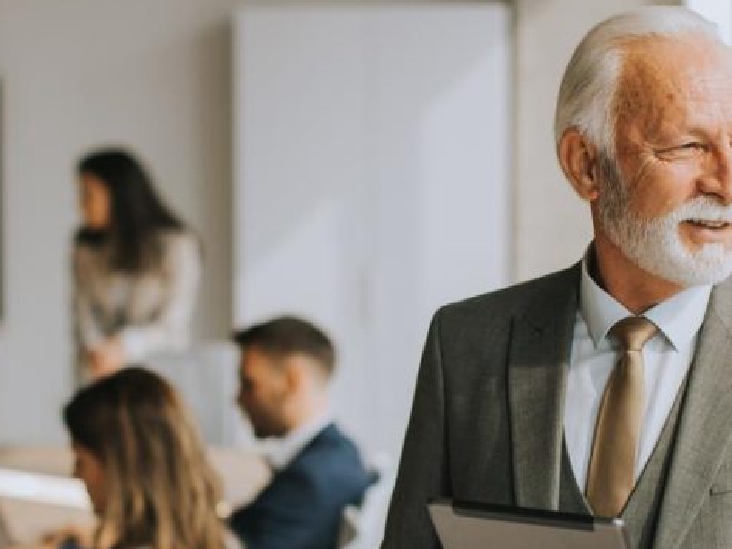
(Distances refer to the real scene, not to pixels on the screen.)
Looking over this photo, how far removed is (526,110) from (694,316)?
4480 mm

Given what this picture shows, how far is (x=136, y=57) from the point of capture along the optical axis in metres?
6.95

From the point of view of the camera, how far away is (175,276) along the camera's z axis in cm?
501

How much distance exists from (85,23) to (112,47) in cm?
16

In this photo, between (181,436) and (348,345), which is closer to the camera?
(181,436)

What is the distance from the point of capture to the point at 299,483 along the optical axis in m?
3.00

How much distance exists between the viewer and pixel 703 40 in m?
1.41

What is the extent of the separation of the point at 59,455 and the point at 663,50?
357 cm

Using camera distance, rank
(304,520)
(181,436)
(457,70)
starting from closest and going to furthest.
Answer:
(181,436) → (304,520) → (457,70)

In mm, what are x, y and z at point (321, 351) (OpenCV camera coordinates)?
(-96, 165, 3269)

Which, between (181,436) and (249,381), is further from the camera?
(249,381)

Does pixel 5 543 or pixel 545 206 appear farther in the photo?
pixel 545 206

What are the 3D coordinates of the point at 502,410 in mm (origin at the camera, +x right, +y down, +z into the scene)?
(133, 133, 1501)

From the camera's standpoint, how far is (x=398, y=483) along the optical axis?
1561mm

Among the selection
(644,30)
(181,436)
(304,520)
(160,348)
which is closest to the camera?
(644,30)

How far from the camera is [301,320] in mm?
3274

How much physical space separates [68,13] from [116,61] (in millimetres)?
315

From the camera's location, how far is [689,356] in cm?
149

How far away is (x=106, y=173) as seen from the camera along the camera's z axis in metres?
4.99

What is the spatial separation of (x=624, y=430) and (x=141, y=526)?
1.21m

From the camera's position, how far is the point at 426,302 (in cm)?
628

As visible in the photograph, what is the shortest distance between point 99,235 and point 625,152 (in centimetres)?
382

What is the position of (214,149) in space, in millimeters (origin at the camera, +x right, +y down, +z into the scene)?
(-687, -567, 6921)
